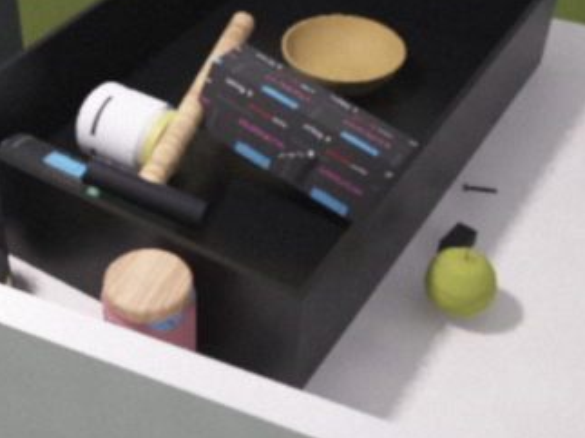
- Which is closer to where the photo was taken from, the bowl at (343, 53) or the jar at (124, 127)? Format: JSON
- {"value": "jar"}
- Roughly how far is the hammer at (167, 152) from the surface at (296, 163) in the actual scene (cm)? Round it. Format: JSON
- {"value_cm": 13}
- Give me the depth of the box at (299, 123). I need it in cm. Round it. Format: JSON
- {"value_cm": 93}
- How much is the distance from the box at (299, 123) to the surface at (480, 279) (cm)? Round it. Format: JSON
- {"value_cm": 21}
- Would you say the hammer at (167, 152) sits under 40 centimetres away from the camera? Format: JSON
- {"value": false}
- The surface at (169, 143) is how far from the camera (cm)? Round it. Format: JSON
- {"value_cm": 91}
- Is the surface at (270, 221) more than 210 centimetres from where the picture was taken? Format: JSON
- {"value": false}
